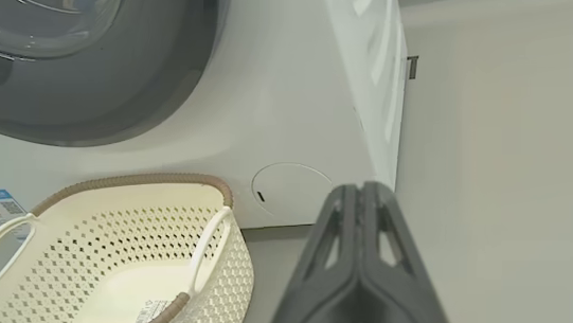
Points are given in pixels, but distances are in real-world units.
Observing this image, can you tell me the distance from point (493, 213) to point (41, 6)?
0.579 metres

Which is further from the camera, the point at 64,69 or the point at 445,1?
the point at 445,1

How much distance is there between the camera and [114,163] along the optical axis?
2.255ft

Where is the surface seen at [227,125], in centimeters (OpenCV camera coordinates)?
(-6.3, -4.1, 59.7)

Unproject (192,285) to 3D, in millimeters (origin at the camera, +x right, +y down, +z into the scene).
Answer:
(-84, 114, 516)

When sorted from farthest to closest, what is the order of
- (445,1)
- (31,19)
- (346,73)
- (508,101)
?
(445,1) > (508,101) > (31,19) > (346,73)

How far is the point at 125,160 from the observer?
68.0 cm

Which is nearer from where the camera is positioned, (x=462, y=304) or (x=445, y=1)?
(x=462, y=304)

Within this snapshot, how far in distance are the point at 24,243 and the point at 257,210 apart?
0.911ft

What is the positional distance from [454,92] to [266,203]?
15.34 inches

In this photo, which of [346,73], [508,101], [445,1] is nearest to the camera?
[346,73]

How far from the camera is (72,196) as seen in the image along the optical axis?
2.349 ft

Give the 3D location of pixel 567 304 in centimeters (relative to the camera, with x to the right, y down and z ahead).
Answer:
(29.0, 14.9, 51.8)

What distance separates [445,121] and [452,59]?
186mm

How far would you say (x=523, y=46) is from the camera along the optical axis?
0.893m

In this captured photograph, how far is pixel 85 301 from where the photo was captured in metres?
0.743

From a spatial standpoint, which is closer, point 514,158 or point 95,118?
point 95,118

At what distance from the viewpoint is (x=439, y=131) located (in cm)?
78.9

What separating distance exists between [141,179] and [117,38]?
0.703ft

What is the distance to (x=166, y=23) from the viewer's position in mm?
484

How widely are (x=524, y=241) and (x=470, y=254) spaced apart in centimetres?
6.5

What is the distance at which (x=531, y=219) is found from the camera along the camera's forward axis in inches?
24.06

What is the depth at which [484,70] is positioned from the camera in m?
0.874
